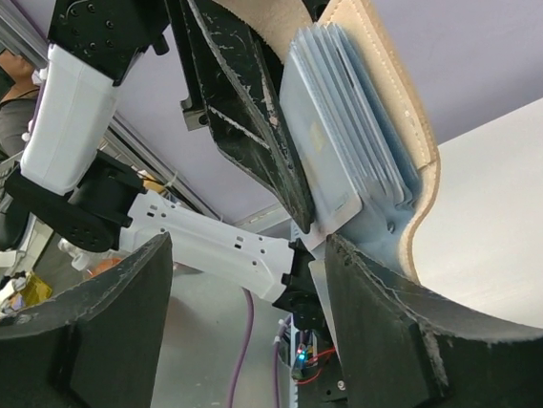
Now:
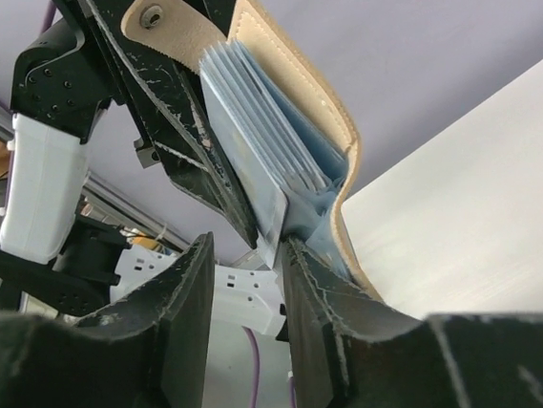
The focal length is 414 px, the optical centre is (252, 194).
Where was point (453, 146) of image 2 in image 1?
[480, 148]
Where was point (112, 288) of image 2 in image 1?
[122, 229]
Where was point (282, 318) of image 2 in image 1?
[283, 287]
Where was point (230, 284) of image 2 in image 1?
[237, 245]
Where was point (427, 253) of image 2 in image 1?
[433, 249]
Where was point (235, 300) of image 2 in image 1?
[238, 262]
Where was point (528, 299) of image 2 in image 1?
[525, 311]
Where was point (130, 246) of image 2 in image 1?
[145, 192]
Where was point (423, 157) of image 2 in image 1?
[447, 152]
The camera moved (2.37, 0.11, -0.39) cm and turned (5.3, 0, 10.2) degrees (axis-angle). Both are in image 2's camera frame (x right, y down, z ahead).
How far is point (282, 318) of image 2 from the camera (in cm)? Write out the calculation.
Match in image 1: (283, 287)
Lens distortion: small
Corrected for the turn = (283, 287) rotated by (-5.3, 0, -10.2) degrees = (304, 321)
Shift in x = 304 - 282 = 22 px
Pixels from centre = 304 - 252 = 52 px
Depth = (focal length × move right - pixels from centre × move ahead) / shift = (414 × 2.37 - 52 × (-0.39)) / 22 = (981.18 - (-20.28)) / 22 = 1001.46 / 22 = 45.5 cm
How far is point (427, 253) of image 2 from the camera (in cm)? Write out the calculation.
Match in image 1: (433, 249)
Lens distortion: small
Corrected for the turn = (433, 249) rotated by (-5.3, 0, -10.2) degrees = (446, 255)
Shift in x = 446 - 427 = 19 px
Pixels from centre = 446 - 252 = 194 px
Depth = (focal length × move right - pixels from centre × move ahead) / shift = (414 × 2.37 - 194 × (-0.39)) / 19 = (981.18 - (-75.66)) / 19 = 1056.84 / 19 = 55.6 cm
